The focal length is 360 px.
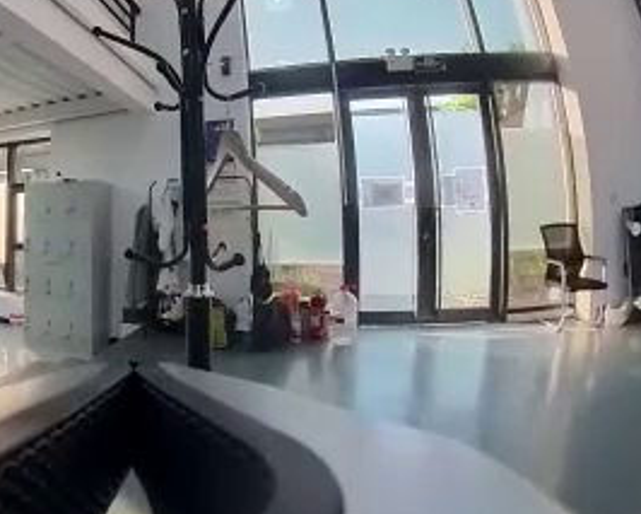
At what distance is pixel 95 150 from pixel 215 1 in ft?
6.954

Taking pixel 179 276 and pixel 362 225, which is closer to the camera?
pixel 179 276

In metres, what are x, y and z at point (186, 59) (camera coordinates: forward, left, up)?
(0.582, 0.222, 0.367)

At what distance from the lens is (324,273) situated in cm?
376.6

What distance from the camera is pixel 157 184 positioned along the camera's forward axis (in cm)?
312.6

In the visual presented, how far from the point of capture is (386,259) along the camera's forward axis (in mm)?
3872

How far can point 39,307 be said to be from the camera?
111.26 inches

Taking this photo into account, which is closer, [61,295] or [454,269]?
[61,295]

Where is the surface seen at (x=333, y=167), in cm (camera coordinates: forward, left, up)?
(370.1, -15.6, 86.3)

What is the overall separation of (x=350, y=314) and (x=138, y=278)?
193.7 centimetres

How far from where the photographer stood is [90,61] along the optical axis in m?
1.997

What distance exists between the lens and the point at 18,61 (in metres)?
2.004

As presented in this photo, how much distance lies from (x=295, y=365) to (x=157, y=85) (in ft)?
9.581

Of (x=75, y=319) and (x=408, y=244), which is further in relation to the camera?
(x=408, y=244)

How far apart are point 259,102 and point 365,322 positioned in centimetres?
244.7

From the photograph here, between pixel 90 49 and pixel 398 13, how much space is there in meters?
3.203

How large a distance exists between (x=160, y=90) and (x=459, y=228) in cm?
333.8

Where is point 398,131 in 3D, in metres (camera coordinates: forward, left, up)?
(3.774, -0.835, 1.211)

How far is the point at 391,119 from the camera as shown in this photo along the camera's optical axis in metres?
3.754

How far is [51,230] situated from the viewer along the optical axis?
2785 mm

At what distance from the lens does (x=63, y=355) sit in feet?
8.998
